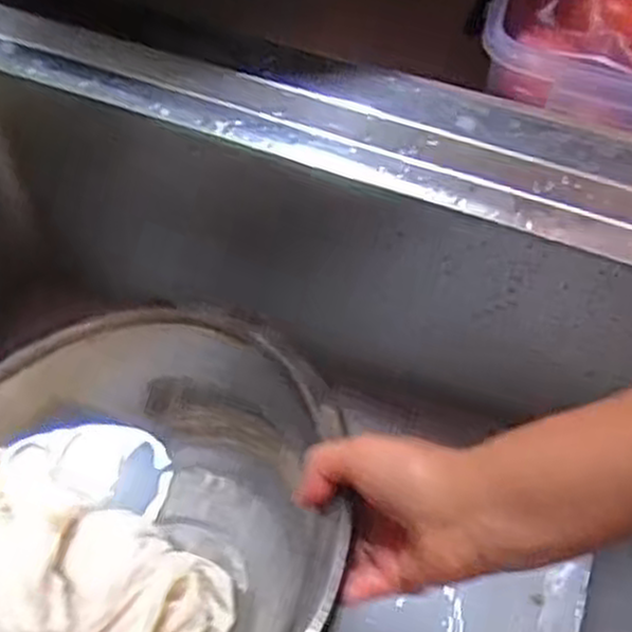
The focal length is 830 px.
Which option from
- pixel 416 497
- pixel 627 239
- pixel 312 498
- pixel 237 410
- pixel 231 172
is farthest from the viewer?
pixel 237 410

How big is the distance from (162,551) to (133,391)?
123mm

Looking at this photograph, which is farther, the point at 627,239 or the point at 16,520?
the point at 16,520

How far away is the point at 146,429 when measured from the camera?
0.613 m

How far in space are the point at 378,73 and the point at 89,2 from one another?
188mm

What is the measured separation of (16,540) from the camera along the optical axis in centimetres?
50.7

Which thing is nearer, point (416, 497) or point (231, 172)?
point (416, 497)

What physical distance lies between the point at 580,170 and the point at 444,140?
0.256 ft

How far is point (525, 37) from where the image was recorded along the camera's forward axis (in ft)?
1.854

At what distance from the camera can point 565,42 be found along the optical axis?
0.553m

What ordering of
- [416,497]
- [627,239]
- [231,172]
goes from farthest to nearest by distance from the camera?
[231,172]
[627,239]
[416,497]

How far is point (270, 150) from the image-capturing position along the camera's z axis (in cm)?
49.1

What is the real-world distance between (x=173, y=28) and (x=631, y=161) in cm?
28.4

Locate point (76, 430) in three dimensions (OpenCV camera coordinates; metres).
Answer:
(-0.182, 0.088, 0.624)

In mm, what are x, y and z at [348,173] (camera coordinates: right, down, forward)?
(18, -80, 485)

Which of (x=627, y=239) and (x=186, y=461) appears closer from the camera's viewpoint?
(x=627, y=239)

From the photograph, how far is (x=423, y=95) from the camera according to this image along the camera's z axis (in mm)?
501

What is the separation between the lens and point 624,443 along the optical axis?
12.72 inches

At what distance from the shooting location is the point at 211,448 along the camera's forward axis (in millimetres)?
597

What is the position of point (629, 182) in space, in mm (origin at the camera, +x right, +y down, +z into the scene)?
(174, -73, 477)

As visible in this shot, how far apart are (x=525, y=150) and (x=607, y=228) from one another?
64 millimetres

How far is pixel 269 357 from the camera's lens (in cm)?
50.8

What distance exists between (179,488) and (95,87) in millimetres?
283
